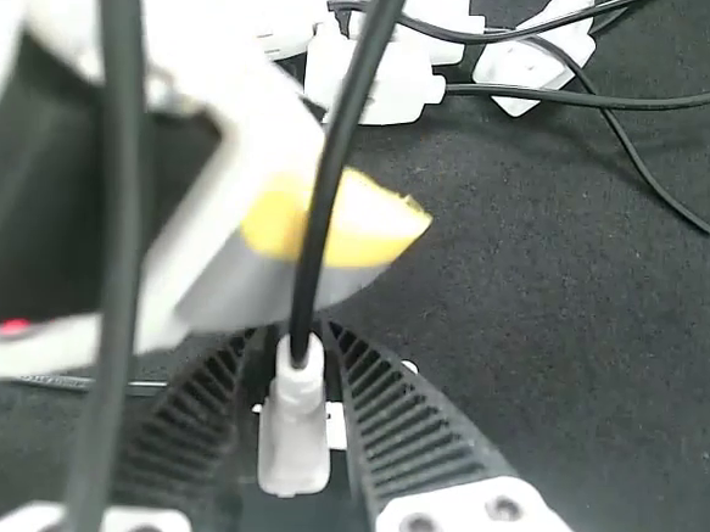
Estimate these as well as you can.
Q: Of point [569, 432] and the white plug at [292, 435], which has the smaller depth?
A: The white plug at [292, 435].
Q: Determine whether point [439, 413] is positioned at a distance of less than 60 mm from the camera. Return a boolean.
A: False
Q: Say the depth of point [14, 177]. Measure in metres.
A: 0.063 m.
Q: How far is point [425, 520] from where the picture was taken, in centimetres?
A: 7.5 cm.
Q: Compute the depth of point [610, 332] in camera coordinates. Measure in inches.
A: 8.5 in.
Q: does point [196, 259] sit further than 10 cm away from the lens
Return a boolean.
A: False
